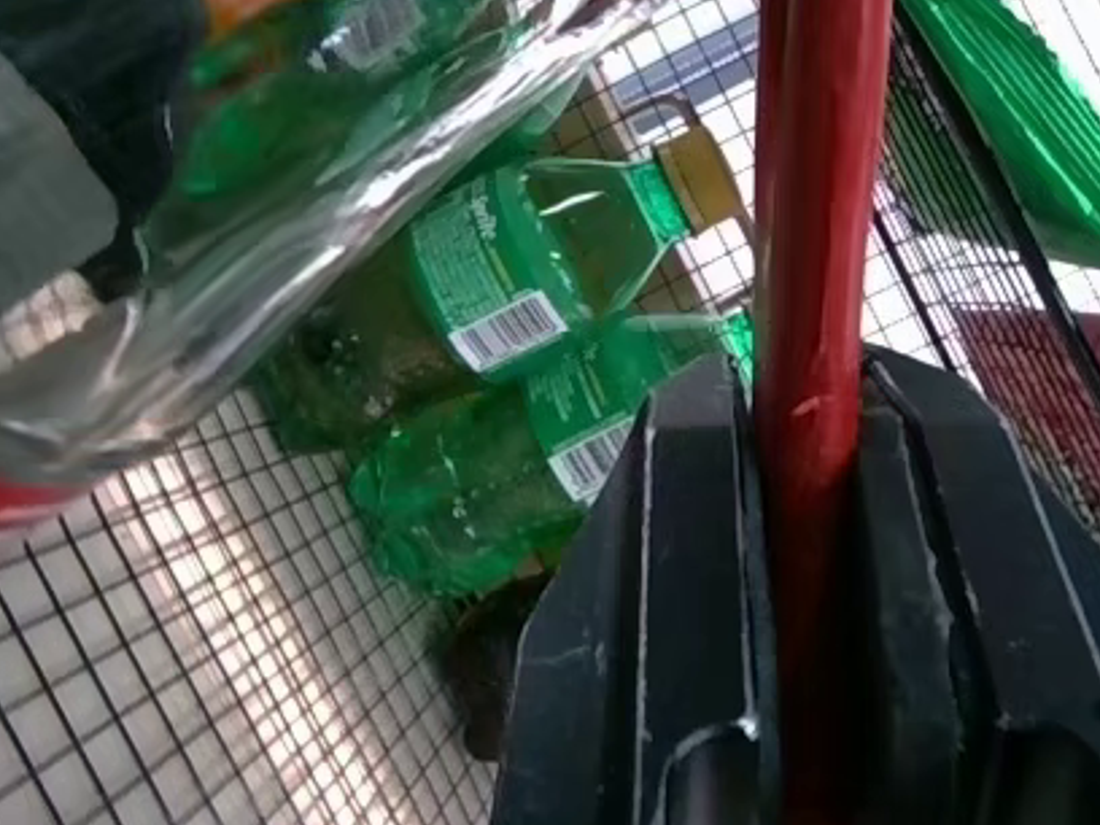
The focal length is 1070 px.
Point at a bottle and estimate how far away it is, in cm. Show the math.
Location: (524, 254)
Edges: (266, 394), (724, 165)
Size in pixels = √((724 - 266)² + (394 - 165)²) = 512 px
Actual size ≈ 15.6 cm
Depth = focal length · actual size / size in pixels = 1070 · 15.6 / 512 = 32.6 cm
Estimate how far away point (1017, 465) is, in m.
0.075
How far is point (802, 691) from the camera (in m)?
0.071
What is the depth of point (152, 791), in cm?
20.4
